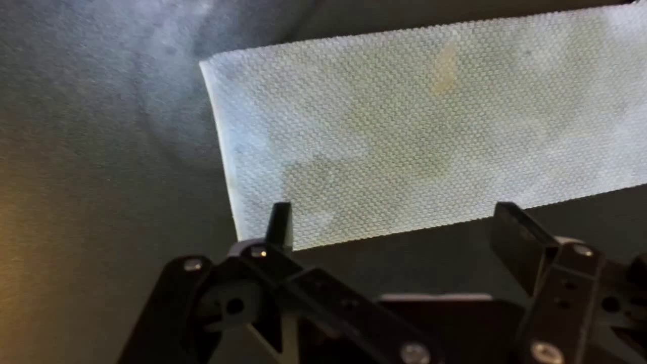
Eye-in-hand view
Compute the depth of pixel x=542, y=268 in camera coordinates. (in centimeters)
12.7cm
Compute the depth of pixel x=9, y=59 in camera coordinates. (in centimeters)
24.0cm
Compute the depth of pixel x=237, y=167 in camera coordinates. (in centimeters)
27.8cm
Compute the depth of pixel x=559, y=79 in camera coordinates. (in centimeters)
30.9cm
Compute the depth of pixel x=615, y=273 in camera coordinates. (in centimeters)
11.4cm
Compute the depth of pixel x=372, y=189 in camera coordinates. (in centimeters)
31.3cm
